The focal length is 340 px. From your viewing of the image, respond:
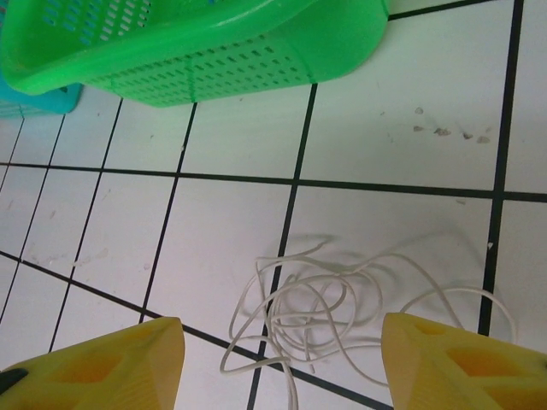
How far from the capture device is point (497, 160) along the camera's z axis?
0.483ft

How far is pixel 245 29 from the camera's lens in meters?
0.112

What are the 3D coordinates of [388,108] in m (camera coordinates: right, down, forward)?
(0.061, -0.053, 0.178)

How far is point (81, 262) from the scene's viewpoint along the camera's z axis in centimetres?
28.6

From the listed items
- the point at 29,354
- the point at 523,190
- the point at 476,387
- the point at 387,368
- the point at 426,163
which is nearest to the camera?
the point at 476,387

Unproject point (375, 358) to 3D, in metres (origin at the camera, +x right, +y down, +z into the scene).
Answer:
(0.047, 0.069, 0.154)

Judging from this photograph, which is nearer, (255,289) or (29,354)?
(255,289)

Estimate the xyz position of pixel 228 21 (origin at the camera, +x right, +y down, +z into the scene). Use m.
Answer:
(-0.015, -0.062, 0.112)

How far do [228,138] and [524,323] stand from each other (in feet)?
0.618

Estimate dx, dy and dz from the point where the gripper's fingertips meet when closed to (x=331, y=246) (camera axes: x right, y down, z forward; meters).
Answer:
(0.028, -0.015, 0.084)

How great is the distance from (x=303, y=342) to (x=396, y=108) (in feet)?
0.427

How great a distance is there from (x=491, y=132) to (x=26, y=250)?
0.405 metres

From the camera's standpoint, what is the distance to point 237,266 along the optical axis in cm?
20.4

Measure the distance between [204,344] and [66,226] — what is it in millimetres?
197

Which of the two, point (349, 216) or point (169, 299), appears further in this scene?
point (169, 299)

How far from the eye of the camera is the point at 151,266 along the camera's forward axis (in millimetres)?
241

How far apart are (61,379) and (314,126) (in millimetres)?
170

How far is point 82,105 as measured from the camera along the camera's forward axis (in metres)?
0.349

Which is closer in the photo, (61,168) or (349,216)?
(349,216)

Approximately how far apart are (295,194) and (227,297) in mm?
74

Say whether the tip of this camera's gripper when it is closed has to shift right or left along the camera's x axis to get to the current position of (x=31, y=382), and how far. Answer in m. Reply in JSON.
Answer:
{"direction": "left", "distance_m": 0.046}

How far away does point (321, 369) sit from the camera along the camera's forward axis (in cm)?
16.5

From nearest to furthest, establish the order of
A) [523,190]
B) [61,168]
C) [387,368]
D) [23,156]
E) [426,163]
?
[387,368]
[523,190]
[426,163]
[61,168]
[23,156]

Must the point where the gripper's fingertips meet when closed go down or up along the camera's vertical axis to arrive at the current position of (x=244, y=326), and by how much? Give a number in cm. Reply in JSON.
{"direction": "down", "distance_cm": 3.2}

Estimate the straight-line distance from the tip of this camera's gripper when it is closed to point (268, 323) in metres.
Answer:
0.096

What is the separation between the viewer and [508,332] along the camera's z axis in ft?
0.432

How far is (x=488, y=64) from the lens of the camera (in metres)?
0.158
